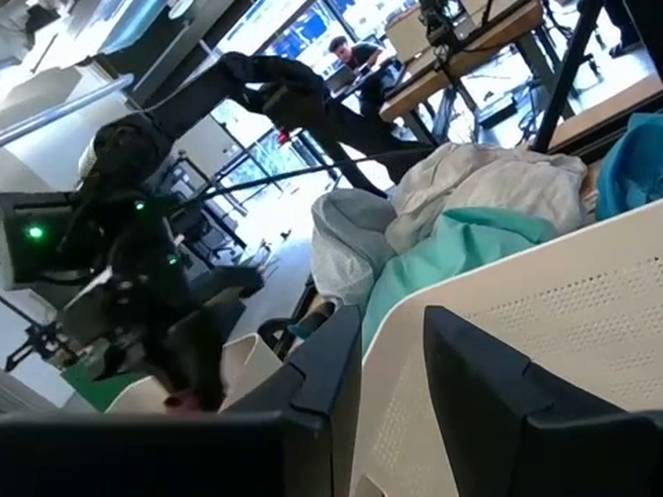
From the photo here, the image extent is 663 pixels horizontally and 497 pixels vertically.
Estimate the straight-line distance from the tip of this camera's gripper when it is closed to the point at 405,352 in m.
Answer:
0.19

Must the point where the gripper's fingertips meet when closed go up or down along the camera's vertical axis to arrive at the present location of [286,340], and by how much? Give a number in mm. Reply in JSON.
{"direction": "down", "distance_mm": 156}

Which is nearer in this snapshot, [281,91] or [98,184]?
[98,184]

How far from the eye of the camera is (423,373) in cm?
29.6

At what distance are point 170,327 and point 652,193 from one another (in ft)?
1.50

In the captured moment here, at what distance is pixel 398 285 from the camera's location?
0.49 metres

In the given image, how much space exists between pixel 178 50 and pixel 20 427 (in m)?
5.39

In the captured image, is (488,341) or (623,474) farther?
(488,341)

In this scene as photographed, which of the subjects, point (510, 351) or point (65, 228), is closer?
point (510, 351)

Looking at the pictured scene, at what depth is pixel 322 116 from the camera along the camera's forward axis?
63.0cm

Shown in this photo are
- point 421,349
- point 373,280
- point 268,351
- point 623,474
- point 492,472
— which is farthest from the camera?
point 373,280

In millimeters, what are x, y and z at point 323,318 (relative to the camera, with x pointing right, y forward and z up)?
(-9, 582, -91)

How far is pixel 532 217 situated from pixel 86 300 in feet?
1.36

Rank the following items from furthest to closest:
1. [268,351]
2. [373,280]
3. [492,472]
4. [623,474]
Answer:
[373,280], [268,351], [492,472], [623,474]

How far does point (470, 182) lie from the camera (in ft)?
1.76

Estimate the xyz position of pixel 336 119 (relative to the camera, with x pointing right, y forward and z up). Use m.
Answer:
(0.008, 0.645, 0.186)

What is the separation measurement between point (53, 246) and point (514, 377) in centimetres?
38.5

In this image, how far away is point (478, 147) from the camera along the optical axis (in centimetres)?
59.0

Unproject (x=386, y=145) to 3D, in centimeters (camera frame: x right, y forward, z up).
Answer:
(8.8, 70.9, 16.3)

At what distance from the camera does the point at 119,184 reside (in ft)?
1.32

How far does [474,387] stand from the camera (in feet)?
0.24

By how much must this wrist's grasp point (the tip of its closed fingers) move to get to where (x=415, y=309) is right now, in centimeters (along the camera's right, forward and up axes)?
(3.8, 16.9, -1.8)

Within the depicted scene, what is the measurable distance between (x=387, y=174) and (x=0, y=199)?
506 millimetres

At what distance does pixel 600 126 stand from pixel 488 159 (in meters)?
0.23

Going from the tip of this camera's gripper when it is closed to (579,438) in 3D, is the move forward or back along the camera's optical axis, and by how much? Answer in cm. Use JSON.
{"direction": "back", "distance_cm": 6.1}

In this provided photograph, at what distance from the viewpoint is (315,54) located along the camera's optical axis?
13.668 feet

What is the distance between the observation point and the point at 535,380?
0.07 meters
